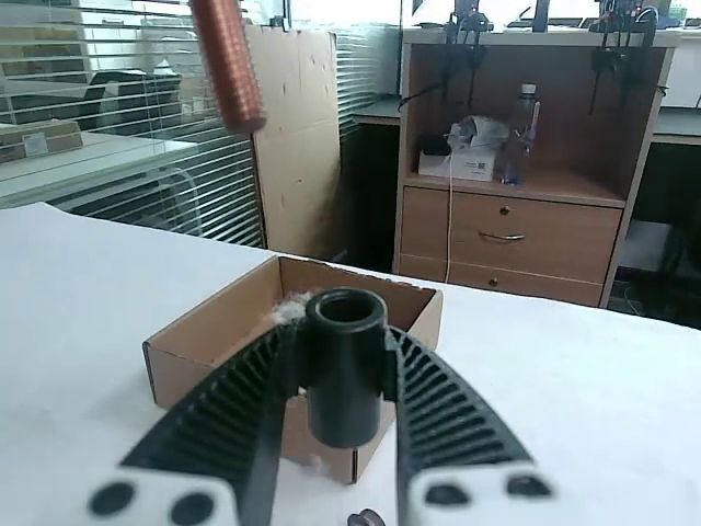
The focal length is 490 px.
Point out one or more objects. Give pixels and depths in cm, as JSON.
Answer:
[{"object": "black sleeve", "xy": [347, 378], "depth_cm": 12.6}, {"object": "cardboard box", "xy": [209, 341], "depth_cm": 36.0}]

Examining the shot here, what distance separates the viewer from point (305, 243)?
1.896 metres

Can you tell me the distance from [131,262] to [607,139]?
5.351 feet

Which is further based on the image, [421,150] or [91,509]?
[421,150]

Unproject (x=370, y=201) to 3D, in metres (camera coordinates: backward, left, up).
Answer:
(-2.321, -0.051, 0.293)

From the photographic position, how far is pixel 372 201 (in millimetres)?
2315

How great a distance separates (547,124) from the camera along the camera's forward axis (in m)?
1.727

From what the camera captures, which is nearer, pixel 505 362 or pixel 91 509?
pixel 91 509

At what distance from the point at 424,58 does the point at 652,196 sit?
1057 millimetres

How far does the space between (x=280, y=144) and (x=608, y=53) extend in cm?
100.7

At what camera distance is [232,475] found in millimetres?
82

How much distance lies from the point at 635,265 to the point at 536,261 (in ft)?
2.330

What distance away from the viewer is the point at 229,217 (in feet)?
4.798

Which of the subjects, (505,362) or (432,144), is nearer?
(505,362)

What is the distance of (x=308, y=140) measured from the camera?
1.823m

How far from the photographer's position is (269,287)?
0.418 meters

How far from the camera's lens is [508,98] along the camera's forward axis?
171.3 cm

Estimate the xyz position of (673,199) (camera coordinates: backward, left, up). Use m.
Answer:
(-1.878, -1.186, 0.240)
